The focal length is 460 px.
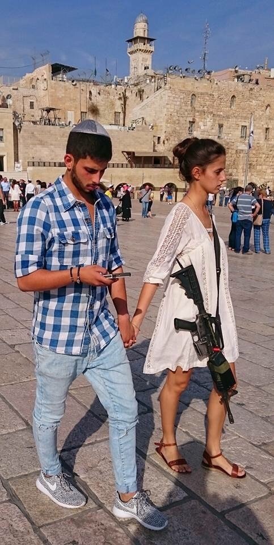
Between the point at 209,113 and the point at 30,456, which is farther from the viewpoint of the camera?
the point at 209,113

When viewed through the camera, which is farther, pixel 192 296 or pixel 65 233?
pixel 192 296

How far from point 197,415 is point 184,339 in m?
1.09

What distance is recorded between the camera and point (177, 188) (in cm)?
3872

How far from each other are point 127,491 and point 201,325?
2.81 feet

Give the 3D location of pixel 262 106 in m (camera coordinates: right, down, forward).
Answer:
(12.82, -16.89, 47.09)

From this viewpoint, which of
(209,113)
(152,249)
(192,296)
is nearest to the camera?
(192,296)

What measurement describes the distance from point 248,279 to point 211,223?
6010 millimetres

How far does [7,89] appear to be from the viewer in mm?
43531

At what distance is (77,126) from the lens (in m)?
1.94

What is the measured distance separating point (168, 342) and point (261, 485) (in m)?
0.93

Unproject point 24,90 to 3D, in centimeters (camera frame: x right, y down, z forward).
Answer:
(-1081, -1741, 4431)

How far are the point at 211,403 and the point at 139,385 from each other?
1.26 metres

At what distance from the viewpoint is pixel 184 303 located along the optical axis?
95.1 inches

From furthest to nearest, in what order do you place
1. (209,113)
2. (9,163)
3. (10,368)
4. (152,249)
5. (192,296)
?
1. (209,113)
2. (9,163)
3. (152,249)
4. (10,368)
5. (192,296)

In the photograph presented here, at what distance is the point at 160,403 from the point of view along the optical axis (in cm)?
266

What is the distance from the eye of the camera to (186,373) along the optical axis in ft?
8.23

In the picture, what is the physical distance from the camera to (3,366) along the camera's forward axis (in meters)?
3.99

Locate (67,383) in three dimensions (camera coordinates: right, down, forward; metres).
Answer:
(-0.31, 0.49, 2.05)

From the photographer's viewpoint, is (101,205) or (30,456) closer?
(101,205)

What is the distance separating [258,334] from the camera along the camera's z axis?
528 cm

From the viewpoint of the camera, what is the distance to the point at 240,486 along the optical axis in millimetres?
2494

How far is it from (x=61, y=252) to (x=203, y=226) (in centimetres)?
89
